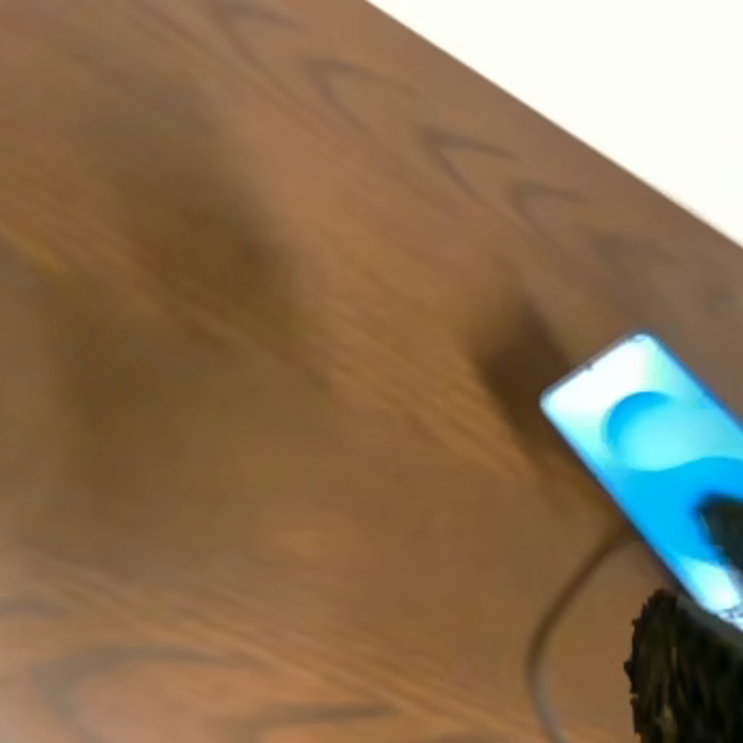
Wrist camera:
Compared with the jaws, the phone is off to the right.
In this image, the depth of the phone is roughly 36 cm.
